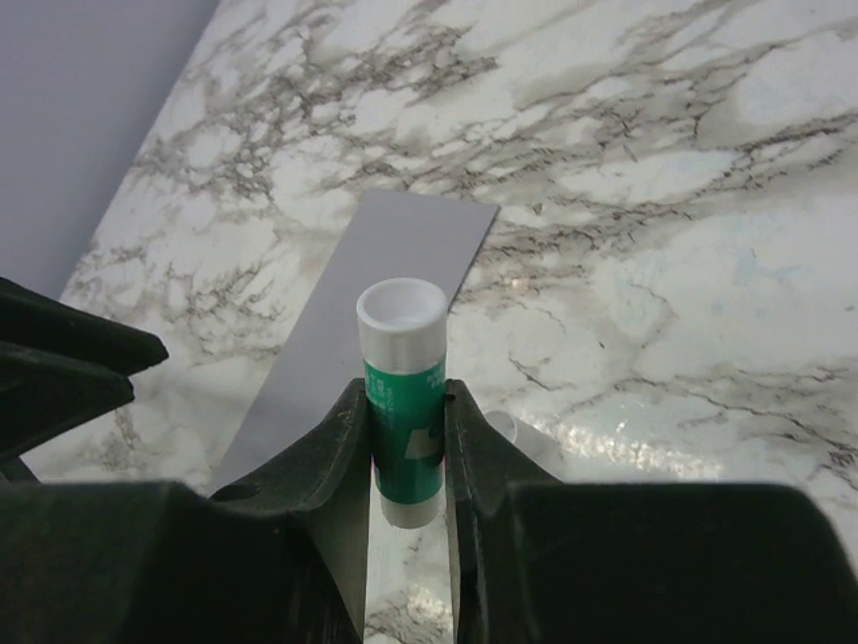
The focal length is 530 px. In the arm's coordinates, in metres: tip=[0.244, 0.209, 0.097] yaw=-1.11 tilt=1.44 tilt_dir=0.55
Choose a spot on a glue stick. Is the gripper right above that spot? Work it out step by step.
Glue stick: pixel (401, 322)
Where the gripper would land: (537, 464)
Error right in the image: about 0.025 m (as if seen from straight overhead; perspective puts the point's pixel left of the landing spot)
Error up in the image: about -0.004 m
Image right, in the arm's axes = (cos(yaw), sin(yaw)) = (cos(-1.11), sin(-1.11)) = (0.445, -0.896)
Image up, in the arm's axes = (-sin(yaw), cos(yaw)) = (0.896, 0.445)
Move = error right * image right + error up * image up = 0.025 * (0.445, -0.896) + (-0.004) * (0.896, 0.445) = (0.008, -0.024) m
New position = tip + move = (0.244, 0.209) + (0.008, -0.024) = (0.252, 0.185) m
Distance to move = sqrt(0.008^2 + (-0.024)^2) = 0.025 m
Lined up (within 0.02 m)? 0.025 >= 0.02, so no
